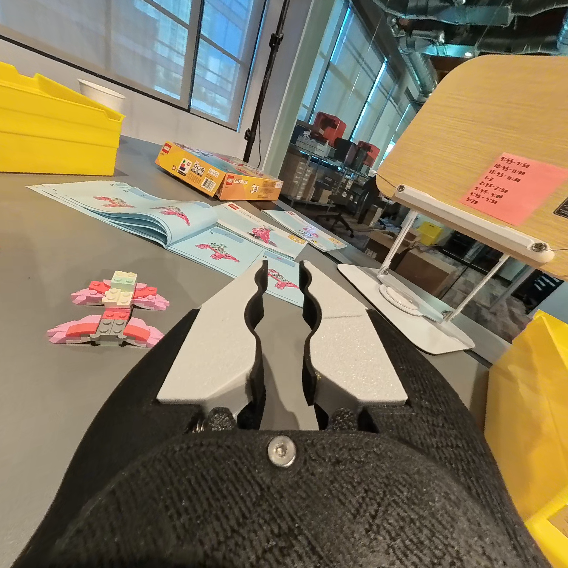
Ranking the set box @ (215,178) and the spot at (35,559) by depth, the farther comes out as the set box @ (215,178).
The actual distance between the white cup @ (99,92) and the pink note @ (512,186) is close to 79.9 centimeters.
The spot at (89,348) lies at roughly 16.6 centimeters from the camera.
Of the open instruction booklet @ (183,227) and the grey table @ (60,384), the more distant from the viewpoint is the open instruction booklet.
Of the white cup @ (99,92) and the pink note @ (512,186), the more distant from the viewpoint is the white cup.
